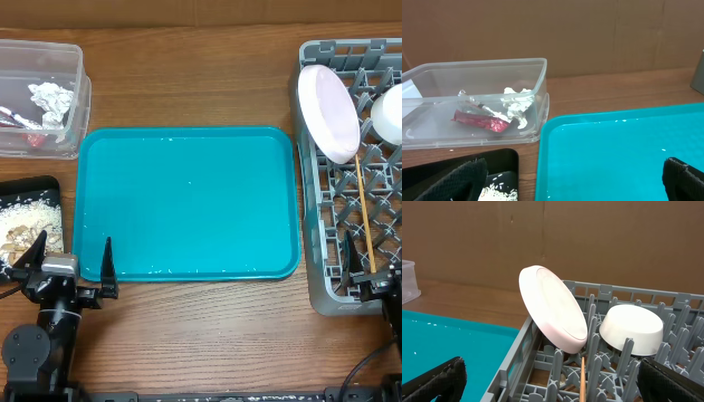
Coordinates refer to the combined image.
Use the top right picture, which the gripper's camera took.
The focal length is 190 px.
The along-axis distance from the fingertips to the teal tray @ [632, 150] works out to 182 mm.
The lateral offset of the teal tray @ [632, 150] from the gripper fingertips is 100 mm to the right.
